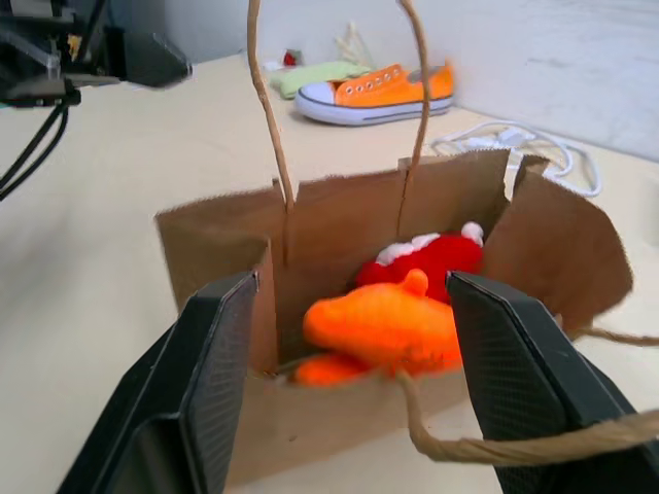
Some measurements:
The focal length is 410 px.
Operator: whats closer to the camera the red-and-white plush toy near (434, 259) or the orange plush toy near (383, 327)
Robot: orange plush toy
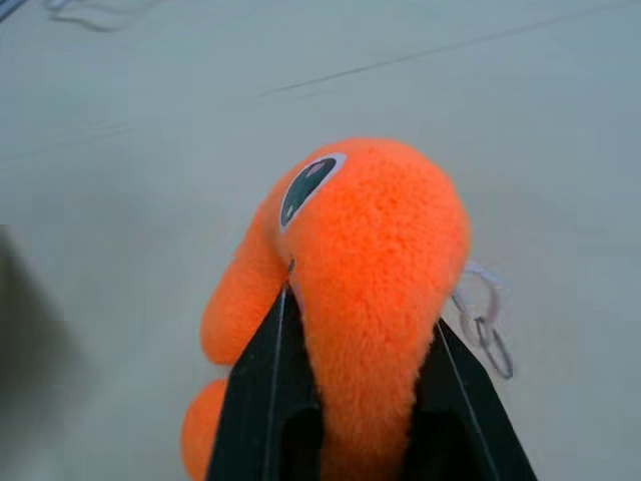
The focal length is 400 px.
Operator: whats closer to the camera the orange plush toy near (372, 261) or the surface at (245, 306)
Robot: orange plush toy near (372, 261)
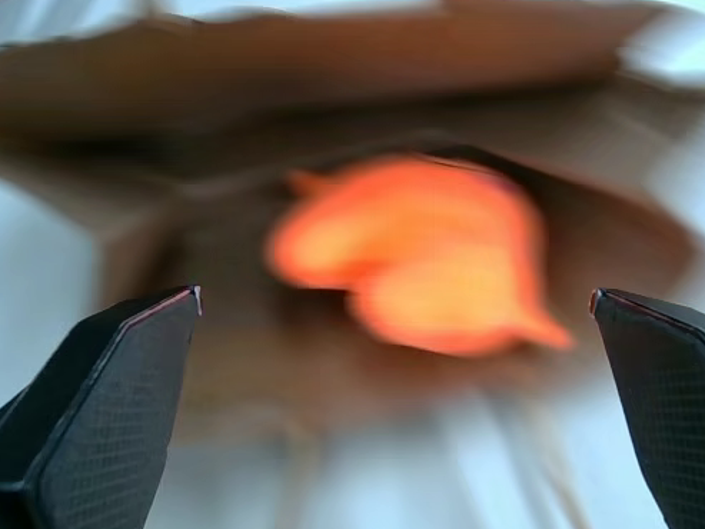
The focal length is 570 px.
Operator: whats closer to the camera the surface at (638, 306) or the surface at (461, 456)
Robot: surface at (638, 306)
